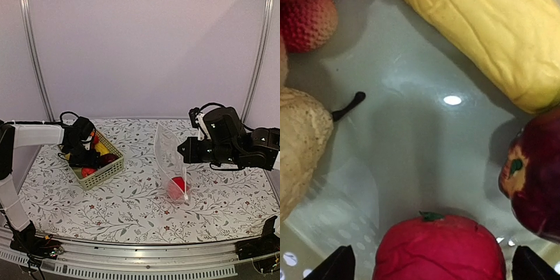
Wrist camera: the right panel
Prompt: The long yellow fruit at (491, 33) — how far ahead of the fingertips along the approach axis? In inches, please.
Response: 1.2 in

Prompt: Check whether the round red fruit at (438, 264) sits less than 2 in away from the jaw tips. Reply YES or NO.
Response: YES

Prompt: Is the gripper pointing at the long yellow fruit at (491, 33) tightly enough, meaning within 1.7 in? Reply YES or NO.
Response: NO

